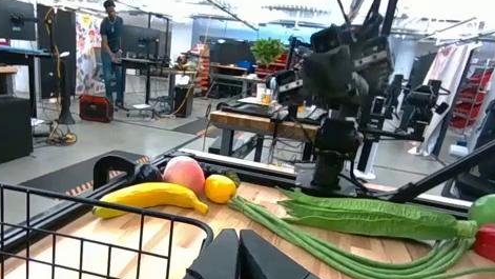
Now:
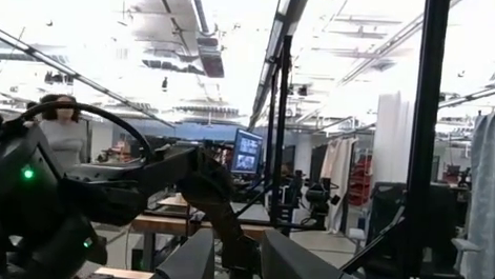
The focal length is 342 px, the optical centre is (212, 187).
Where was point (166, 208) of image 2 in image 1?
[247, 107]
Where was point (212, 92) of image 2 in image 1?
out of view
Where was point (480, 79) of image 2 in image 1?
out of view
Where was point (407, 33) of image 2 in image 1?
out of view
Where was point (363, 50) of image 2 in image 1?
out of view
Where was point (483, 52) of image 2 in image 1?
out of view
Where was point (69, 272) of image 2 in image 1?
moved
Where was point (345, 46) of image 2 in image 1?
out of view
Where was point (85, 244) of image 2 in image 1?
moved
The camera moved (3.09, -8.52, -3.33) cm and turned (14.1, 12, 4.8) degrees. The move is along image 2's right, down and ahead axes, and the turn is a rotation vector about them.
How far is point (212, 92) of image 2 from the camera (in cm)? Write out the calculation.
Match in image 1: out of view, so can't triangulate
Depth by eye ≈ 534.0 cm
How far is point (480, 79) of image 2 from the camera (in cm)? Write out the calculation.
Match in image 1: out of view, so can't triangulate
Depth by eye ≈ 399.3 cm
